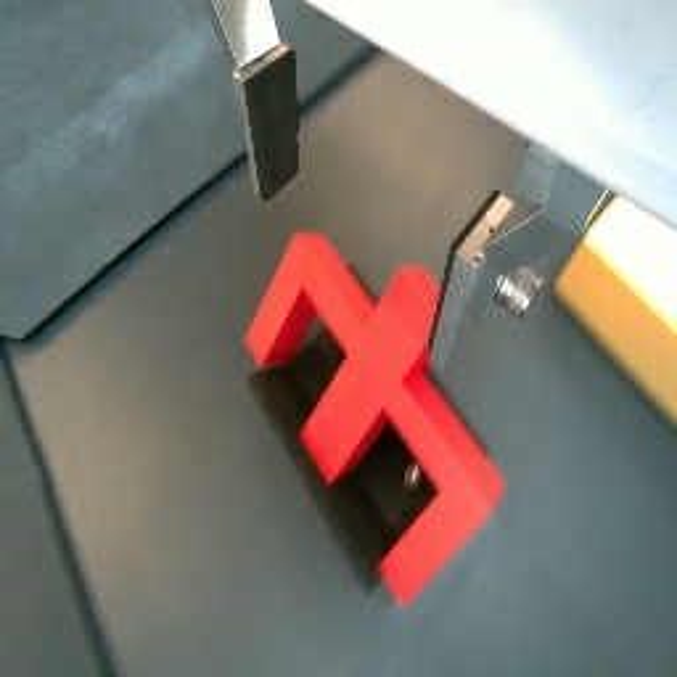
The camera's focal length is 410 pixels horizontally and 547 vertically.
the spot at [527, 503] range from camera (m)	0.261
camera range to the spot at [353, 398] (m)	0.232
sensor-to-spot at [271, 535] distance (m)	0.268
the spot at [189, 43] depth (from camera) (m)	0.326
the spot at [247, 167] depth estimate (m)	0.358
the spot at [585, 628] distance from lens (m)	0.238
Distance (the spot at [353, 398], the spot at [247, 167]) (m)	0.204
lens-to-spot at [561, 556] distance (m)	0.250
